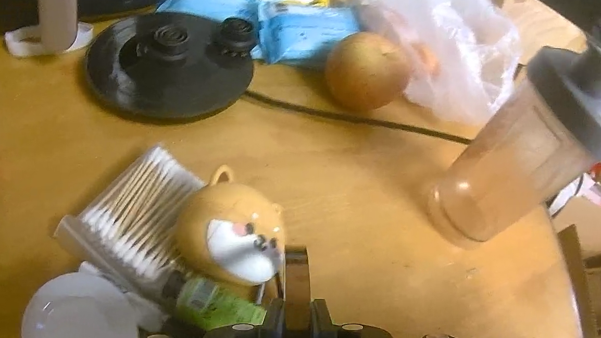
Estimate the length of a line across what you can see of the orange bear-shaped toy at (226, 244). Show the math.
True size ≈ 5.4 cm
Opposite edges: (204, 274), (263, 196)
Size in the image = √((263 − 204)² + (274 − 196)²) = 98 px
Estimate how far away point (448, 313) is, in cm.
28.3
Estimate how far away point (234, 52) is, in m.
0.321
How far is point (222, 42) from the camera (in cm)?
31.7
